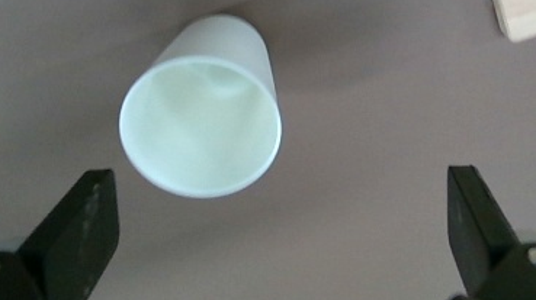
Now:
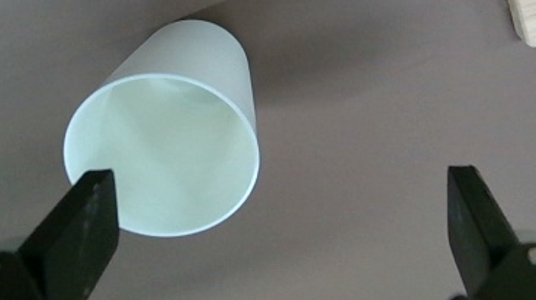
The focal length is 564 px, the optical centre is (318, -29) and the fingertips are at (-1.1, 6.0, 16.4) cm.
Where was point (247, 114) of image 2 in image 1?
[271, 93]
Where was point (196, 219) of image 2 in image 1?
[225, 181]
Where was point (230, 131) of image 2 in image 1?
[253, 110]
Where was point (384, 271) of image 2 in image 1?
[387, 241]
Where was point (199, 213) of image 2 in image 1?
[228, 176]
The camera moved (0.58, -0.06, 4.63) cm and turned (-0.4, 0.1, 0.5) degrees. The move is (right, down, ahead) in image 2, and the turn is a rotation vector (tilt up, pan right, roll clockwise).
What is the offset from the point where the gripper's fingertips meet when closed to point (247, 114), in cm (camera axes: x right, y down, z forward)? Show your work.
In image 1: (271, 93)
Lens distortion: small
With the camera's turn undone = (271, 93) rotated by (0.4, -0.1, -0.5) degrees = (271, 89)
Shift in y = 89 - 114 = -25 px
Pixels from centre = 89 - (-29) = 118 px
Depth = (focal length × move down - pixels from centre × move ahead) / shift = (564 × (-0.06) - 118 × 4.63) / (-25) = (-33.84 - 546.34) / (-25) = -580.18 / (-25) = 23.2 cm
Right of the camera = (x - centre x) × depth / focal length = (247 - 318) × 23.2 / 564 = -2.9 cm
Down from the camera = (y - centre y) × depth / focal length = (114 - (-29)) × 23.2 / 564 = 5.9 cm
Offset = (right, down, depth) - fingertips = (-2.9, 5.9, 23.2) - (-1.1, 6.0, 16.4) = (-1.8, -0.1, 6.8) cm
Between the fingers? no
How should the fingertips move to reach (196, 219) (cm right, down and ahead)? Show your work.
In image 1: (225, 181)
Lens distortion: small
With the camera's turn undone = (225, 181) rotated by (0.4, -0.1, -0.5) degrees = (226, 177)
Shift in y = 177 - 219 = -42 px
Pixels from centre = 177 - (-29) = 206 px
Depth = (focal length × move down - pixels from centre × move ahead) / shift = (564 × (-0.06) - 206 × 4.63) / (-42) = (-33.84 - 953.78) / (-42) = -987.62 / (-42) = 23.5 cm
Right of the camera = (x - centre x) × depth / focal length = (196 - 318) × 23.5 / 564 = -5.1 cm
Down from the camera = (y - centre y) × depth / focal length = (219 - (-29)) × 23.5 / 564 = 10.3 cm
Offset = (right, down, depth) - fingertips = (-5.1, 10.3, 23.5) - (-1.1, 6.0, 16.4) = (-4.0, 4.3, 7.1) cm
Between the fingers? no
